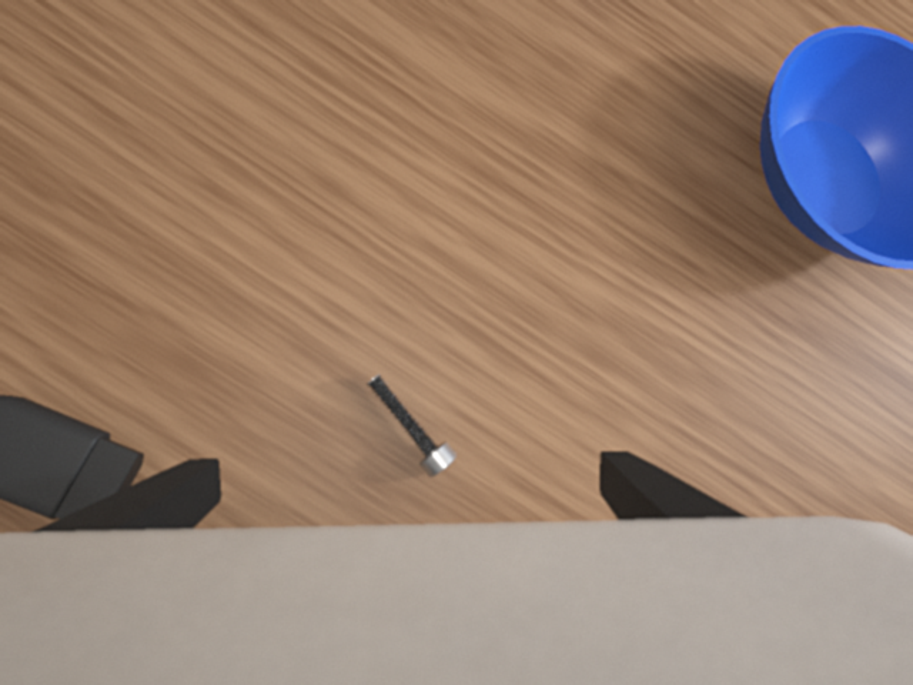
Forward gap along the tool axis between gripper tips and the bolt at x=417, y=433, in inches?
1.2 in.

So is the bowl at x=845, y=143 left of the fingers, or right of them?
Right.

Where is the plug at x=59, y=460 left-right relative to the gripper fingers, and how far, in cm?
9.9 cm to the left.

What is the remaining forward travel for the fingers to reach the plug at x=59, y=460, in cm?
0.8 cm.

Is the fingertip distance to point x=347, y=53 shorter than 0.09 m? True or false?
False.

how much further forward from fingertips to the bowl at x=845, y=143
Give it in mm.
97 mm.

